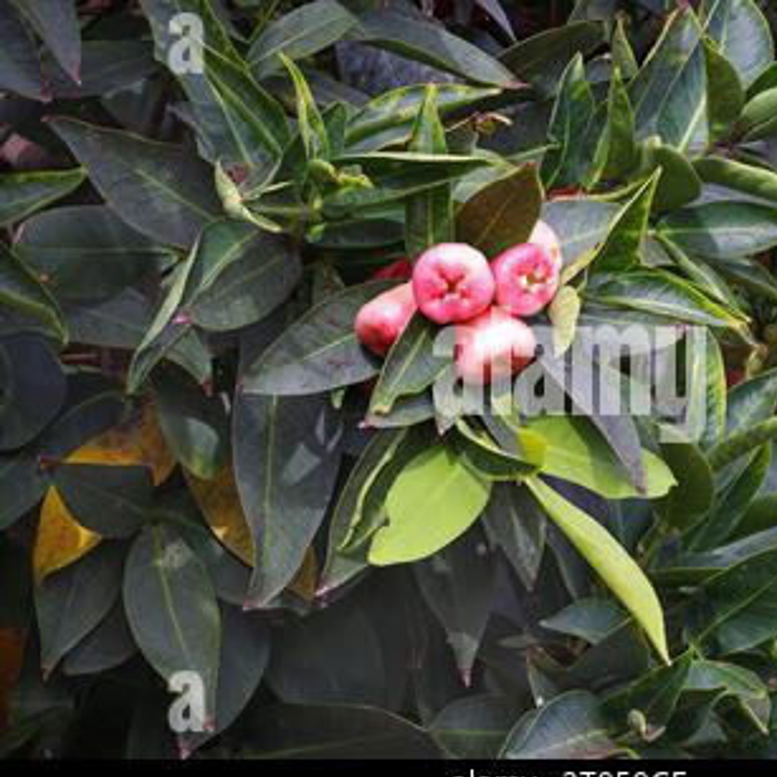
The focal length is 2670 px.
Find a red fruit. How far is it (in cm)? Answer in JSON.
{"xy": [492, 348], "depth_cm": 143.0}
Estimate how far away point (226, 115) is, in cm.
150.4
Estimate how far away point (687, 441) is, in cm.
151.4
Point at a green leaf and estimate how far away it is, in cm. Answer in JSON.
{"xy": [284, 482], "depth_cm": 149.1}
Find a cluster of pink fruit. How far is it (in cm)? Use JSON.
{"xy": [472, 302], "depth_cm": 143.7}
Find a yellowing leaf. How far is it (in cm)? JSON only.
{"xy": [110, 451], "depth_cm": 157.8}
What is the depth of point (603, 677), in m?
1.57
